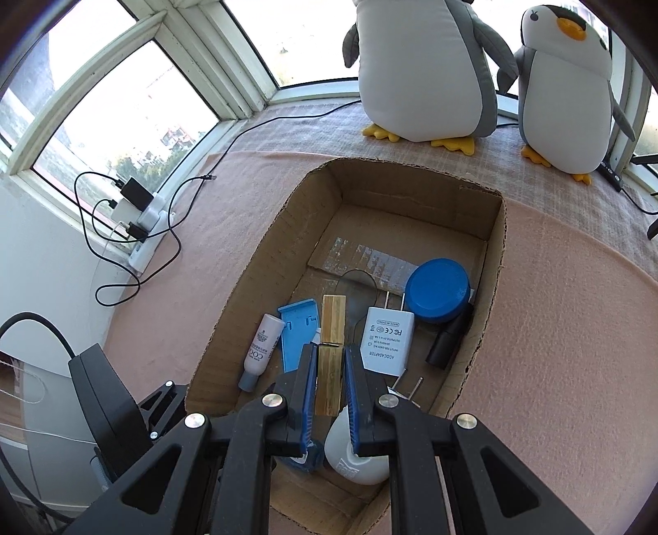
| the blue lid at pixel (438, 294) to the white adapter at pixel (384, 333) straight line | 0.05 metres |
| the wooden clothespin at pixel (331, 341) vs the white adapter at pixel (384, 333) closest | The wooden clothespin |
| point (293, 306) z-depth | 0.23 metres |
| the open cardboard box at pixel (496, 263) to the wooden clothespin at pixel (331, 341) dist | 0.11 metres |
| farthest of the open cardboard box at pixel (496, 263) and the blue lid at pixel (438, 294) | The blue lid |
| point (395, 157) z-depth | 0.27 metres |
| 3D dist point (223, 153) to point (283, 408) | 0.52 metres |
